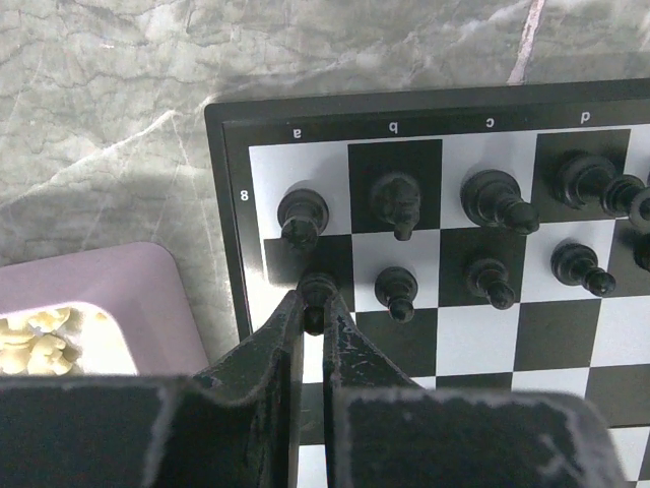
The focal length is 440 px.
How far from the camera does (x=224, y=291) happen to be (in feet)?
0.60

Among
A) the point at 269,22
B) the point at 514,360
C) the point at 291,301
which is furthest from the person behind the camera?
the point at 514,360

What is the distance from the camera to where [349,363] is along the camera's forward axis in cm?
8.5

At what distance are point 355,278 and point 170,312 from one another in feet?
0.23

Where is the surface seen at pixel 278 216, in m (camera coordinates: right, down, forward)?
(-0.016, -0.010, 0.152)

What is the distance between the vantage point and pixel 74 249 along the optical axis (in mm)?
179

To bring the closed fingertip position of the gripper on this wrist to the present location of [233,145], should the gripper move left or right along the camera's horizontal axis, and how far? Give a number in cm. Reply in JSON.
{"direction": "left", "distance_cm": 2.8}

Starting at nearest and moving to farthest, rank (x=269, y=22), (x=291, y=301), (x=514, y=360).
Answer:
(x=291, y=301) < (x=269, y=22) < (x=514, y=360)

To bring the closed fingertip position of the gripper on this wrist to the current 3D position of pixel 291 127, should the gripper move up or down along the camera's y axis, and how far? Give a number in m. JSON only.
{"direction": "up", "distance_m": 0.056}

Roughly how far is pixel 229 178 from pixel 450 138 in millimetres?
76

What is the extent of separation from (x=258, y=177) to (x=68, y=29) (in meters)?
0.08

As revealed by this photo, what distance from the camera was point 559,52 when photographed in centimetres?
15.0

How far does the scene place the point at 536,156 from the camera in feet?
0.48

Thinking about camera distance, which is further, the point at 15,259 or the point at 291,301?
the point at 15,259

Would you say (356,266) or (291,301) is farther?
(356,266)

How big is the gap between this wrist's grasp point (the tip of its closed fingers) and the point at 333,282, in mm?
13

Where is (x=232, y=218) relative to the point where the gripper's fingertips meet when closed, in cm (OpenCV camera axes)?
(-3.1, -2.8, 0.7)

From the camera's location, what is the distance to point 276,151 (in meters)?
0.15

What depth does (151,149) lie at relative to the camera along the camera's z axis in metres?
0.16

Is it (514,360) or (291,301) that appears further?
(514,360)

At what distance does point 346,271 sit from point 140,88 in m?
0.10

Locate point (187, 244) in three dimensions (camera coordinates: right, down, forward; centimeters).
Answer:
(-5.5, 0.0, 17.7)

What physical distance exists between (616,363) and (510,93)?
4.71 inches

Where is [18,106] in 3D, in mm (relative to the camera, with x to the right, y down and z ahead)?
(-111, -50, 160)

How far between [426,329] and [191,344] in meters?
0.10

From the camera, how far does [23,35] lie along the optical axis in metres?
0.15

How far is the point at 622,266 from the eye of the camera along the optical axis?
160mm
